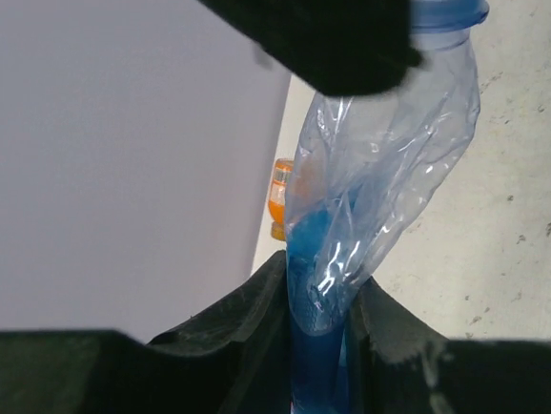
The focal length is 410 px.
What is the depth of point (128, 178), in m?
0.644
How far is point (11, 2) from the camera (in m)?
0.561
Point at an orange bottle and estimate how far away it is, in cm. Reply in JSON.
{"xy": [275, 196], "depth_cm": 59.6}
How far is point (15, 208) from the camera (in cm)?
56.4
